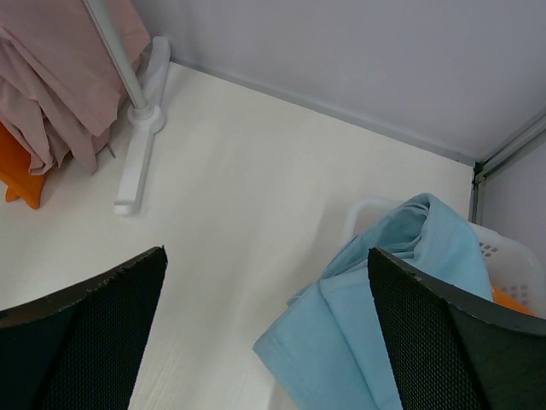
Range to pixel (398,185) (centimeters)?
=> 58.6cm
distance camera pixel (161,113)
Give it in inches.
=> 22.6in
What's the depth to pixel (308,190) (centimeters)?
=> 56.4cm
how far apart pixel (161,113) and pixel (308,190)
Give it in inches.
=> 11.2in
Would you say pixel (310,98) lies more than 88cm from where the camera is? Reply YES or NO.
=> NO
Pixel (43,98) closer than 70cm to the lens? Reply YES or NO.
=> YES
